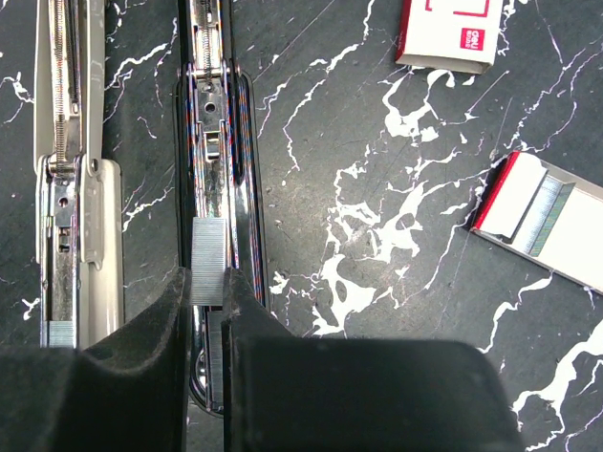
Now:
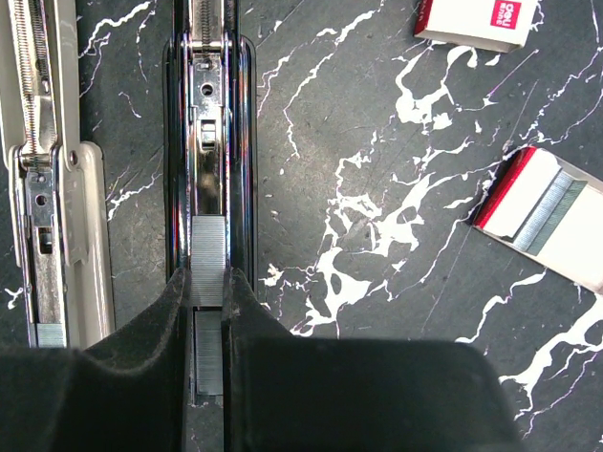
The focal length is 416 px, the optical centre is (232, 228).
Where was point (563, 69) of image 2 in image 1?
[534, 86]
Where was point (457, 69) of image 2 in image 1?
[437, 89]
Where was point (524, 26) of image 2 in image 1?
[490, 48]
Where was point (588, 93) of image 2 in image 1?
[561, 106]
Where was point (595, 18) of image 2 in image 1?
[555, 44]
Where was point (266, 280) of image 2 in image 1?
[272, 288]
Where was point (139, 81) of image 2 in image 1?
[155, 107]
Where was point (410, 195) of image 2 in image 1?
[406, 202]
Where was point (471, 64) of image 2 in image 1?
[450, 84]
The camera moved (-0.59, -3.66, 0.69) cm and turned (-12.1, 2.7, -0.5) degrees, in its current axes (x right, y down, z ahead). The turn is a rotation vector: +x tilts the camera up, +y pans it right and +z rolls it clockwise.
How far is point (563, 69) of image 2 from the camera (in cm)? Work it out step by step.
Match in image 1: (534, 86)
Lens distortion: small
Without the rotation = (534, 86) rotated by (12.1, -2.7, 0.5) degrees = (535, -11)
Disparity in y = -11 - 69 = -80 px
Pixels from centre = -11 - 228 = -239 px
Depth = (focal length * move down - pixels from centre * move ahead) / disparity = (416 * (-3.66) - (-239) * 0.69) / (-80) = (-1522.56 - (-164.91)) / (-80) = -1357.65 / (-80) = 17.0 cm
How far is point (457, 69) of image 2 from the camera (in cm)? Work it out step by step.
Match in image 1: (437, 89)
Lens distortion: small
Without the rotation = (437, 89) rotated by (12.1, -2.7, 0.5) degrees = (434, -11)
Disparity in y = -11 - 69 = -80 px
Pixels from centre = -11 - 228 = -239 px
Depth = (focal length * move down - pixels from centre * move ahead) / disparity = (416 * (-3.66) - (-239) * 0.69) / (-80) = (-1522.56 - (-164.91)) / (-80) = -1357.65 / (-80) = 17.0 cm
